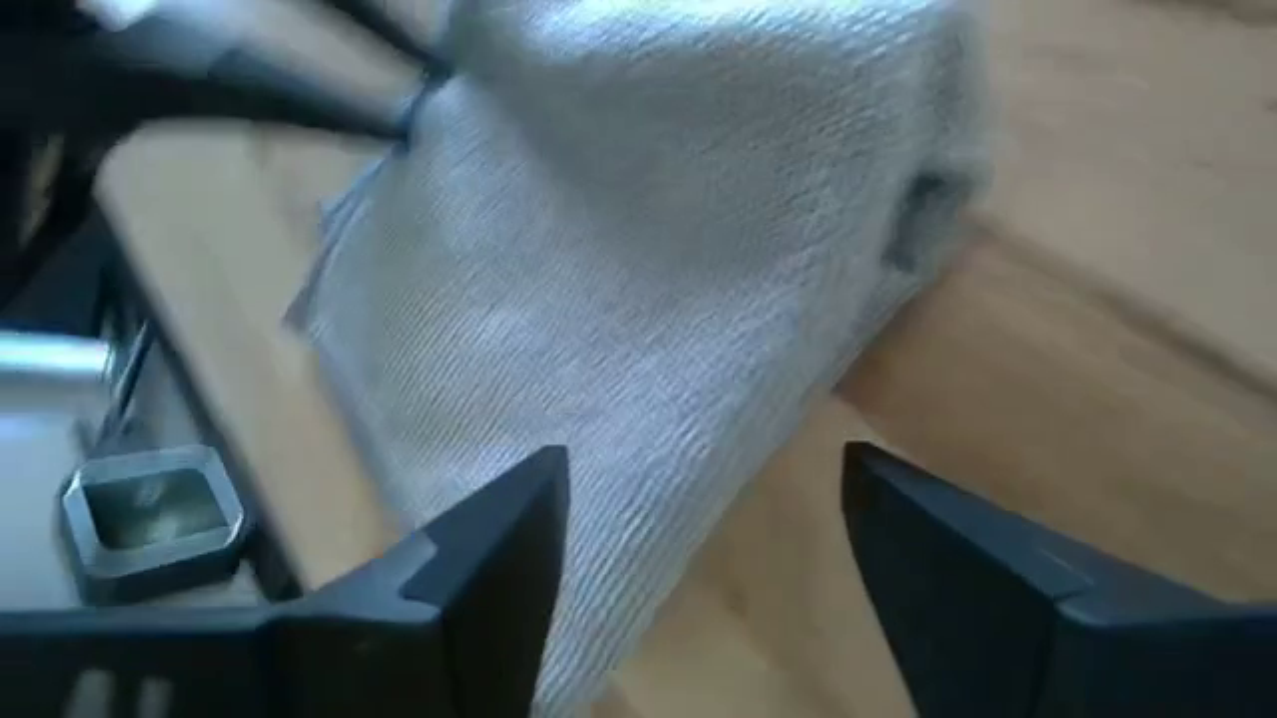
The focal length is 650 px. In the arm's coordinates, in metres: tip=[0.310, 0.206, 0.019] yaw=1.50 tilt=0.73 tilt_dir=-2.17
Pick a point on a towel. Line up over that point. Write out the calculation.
Towel: at (639, 260)
Where the gripper would land: (760, 457)
Gap right in the picture: about -0.029 m
Gap up in the picture: about 0.040 m
Picture right, in the arm's axes = (cos(yaw), sin(yaw)) = (cos(1.50), sin(1.50)) = (0.071, 0.997)
Picture up, in the arm's axes = (-sin(yaw), cos(yaw)) = (-0.997, 0.071)
Move = gap right * picture right + gap up * picture up = -0.029 * (0.071, 0.997) + 0.040 * (-0.997, 0.071) = (-0.042, -0.026) m
Goal = tip + move = (0.310, 0.206) + (-0.042, -0.026) = (0.268, 0.180) m
Distance to move = sqrt((-0.042)^2 + (-0.026)^2) = 0.049 m
Lined up before the move (within 0.02 m)? 0.049 >= 0.02, so no
